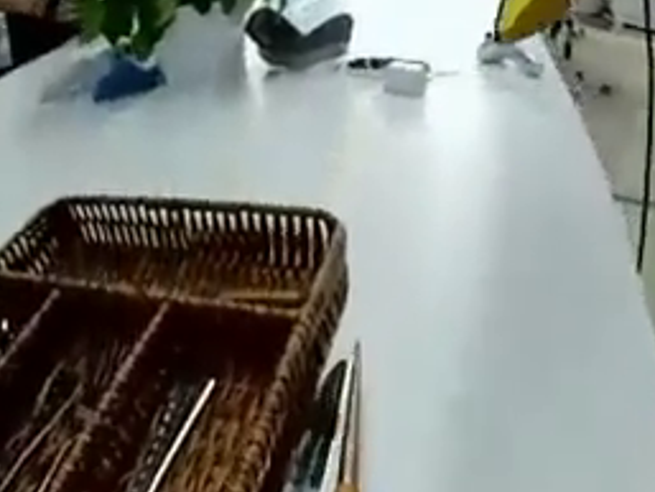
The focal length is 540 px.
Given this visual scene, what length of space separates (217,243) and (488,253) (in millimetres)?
202

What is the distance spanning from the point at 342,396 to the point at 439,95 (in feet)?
1.619

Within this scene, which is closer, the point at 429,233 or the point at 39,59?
the point at 429,233

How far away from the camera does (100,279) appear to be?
1.295 ft

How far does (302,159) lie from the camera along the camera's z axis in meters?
0.537

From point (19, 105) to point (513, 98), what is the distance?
825mm

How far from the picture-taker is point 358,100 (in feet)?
2.178

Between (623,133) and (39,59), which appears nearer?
(39,59)

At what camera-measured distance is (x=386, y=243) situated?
16.19 inches

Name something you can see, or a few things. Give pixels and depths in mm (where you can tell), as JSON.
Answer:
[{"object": "knife", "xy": [342, 483]}, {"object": "wicker tray", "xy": [261, 253], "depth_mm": 383}]

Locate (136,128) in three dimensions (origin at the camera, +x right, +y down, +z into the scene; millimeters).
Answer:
(-244, -156, 652)

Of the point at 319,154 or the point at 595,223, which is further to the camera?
the point at 319,154

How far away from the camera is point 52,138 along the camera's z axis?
66.8 centimetres

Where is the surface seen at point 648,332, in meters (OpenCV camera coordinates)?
(0.220, 0.053, 0.318)

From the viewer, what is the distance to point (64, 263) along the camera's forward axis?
40.8 centimetres

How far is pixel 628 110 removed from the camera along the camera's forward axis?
7.978ft

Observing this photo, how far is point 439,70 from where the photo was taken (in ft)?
2.490

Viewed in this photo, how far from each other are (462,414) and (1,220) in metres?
0.491
